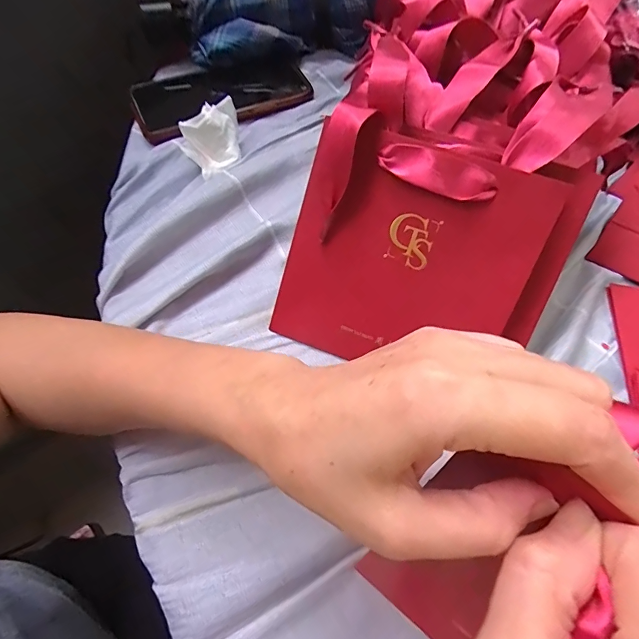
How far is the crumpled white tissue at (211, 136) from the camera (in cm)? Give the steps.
Endpoints: (173, 141), (231, 98)
Real size ≈ 6.0 cm
Apparent size = √((231 − 173)² + (141 − 98)²) = 72 px
Focal length ≈ 400 px
Distance from the camera = focal length × real size / apparent size = 400 × 6.0 / 72 = 33.3 cm
